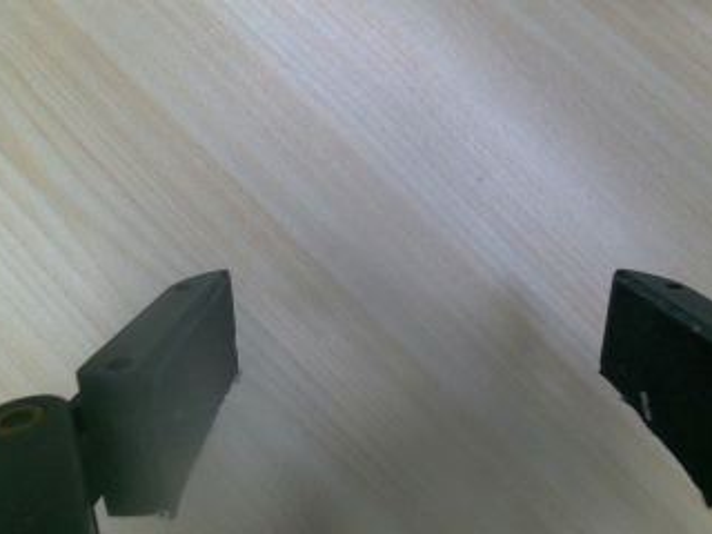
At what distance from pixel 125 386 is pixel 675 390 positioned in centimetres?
8.1

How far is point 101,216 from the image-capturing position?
13.8cm

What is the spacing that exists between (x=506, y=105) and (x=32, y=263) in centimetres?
13.9

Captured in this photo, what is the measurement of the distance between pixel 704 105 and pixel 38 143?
184 mm

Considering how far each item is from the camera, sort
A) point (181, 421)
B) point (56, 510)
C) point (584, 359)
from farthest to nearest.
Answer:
point (584, 359), point (181, 421), point (56, 510)

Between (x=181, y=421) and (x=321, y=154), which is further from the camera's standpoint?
(x=321, y=154)

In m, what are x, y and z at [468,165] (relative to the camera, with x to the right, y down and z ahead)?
(0.031, -0.027, 0.130)

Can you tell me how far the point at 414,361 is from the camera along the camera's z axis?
131 mm

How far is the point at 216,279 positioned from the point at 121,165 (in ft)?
0.22

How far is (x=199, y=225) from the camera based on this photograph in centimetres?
13.6

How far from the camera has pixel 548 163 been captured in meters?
0.13

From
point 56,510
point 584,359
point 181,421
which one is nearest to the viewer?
point 56,510

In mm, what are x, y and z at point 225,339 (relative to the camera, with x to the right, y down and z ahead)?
(-25, 14, 94)

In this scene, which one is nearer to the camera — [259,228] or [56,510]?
[56,510]

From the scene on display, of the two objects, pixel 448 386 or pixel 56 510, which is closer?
pixel 56 510

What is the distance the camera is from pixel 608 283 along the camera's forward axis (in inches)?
5.02

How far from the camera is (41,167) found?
139 mm

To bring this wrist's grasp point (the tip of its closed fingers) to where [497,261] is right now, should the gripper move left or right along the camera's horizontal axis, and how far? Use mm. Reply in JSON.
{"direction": "right", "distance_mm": 25}

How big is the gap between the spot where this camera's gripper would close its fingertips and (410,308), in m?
0.02

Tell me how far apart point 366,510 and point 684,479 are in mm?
87

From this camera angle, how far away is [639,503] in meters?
0.13

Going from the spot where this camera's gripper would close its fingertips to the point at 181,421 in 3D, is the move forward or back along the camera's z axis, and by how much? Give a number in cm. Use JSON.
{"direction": "back", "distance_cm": 3.8}

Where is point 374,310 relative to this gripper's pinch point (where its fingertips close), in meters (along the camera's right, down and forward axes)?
(-0.008, 0.005, 0.020)

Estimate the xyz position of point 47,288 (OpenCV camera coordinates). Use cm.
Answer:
(-8.7, 0.6, 13.9)

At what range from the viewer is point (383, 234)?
0.432ft

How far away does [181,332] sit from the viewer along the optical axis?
0.247ft

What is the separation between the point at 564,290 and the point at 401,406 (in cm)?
5.4
